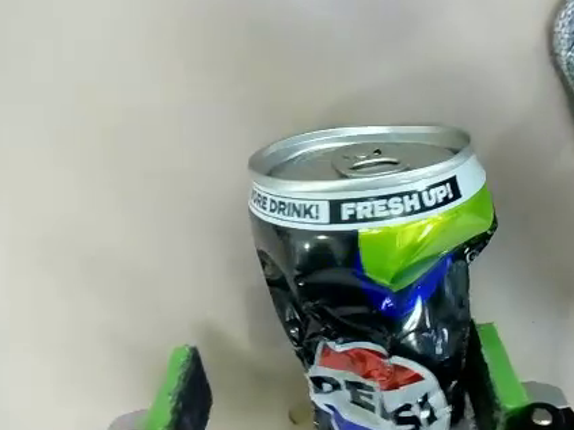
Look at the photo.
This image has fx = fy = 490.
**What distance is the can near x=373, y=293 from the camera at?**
about 9.9 cm

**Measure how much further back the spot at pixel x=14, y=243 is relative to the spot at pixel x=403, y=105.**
about 2.3 cm

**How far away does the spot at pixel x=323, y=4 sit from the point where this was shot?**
about 12.6 cm

